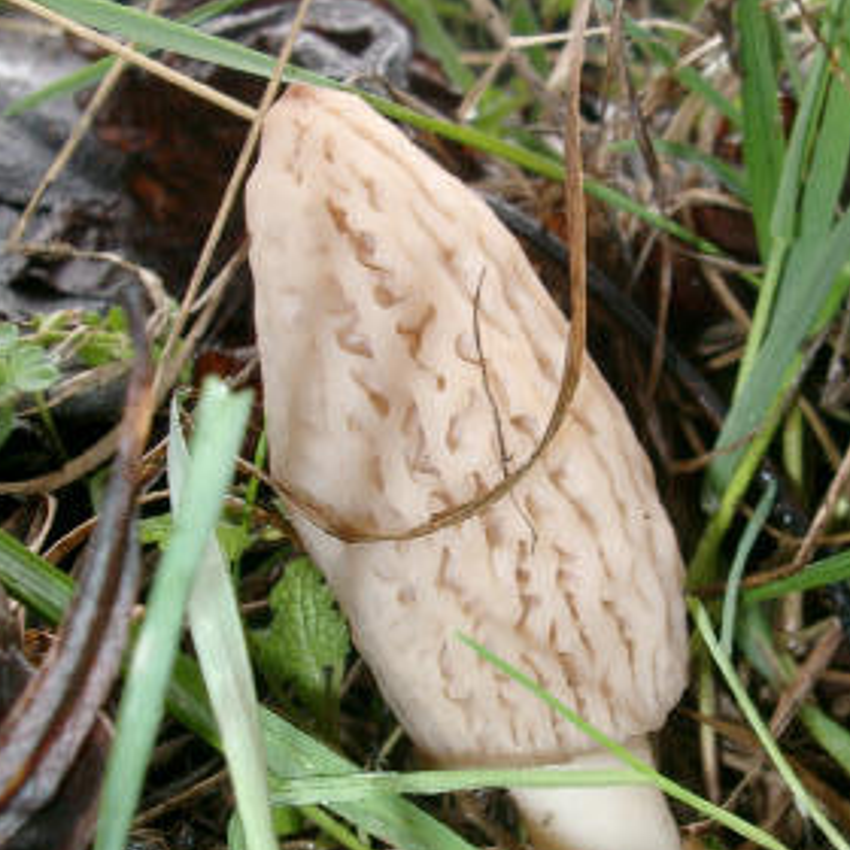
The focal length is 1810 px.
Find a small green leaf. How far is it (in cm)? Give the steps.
Location: (305, 635)
Endpoints: (295, 560), (311, 708)
Apparent size = √((311 - 295)² + (708 - 560)²) = 149 px
True size ≈ 1.5 cm
Distance from the camera = focal length · true size / apparent size = 1810 · 1.5 / 149 = 18.2 cm
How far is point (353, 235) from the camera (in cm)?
15.7
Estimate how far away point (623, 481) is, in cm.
17.3
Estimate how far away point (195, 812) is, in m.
0.179
